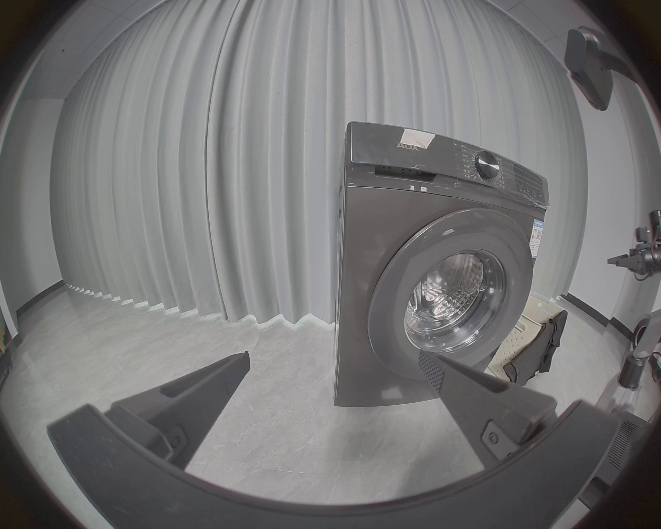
Input: farther from camera: the spot at (410, 419) than the spot at (264, 331)? (Y/N)
Output: N
Input: From the camera, how far is the spot at (243, 387)?
Output: about 0.60 m
Input: Does the spot at (408, 238) appear deeper in the image than the spot at (484, 341)? (Y/N)
Output: N
Input: Looking at this photo, would you say the spot at (246, 231) is nearer to the camera than the spot at (236, 297)? (Y/N)
Output: Y
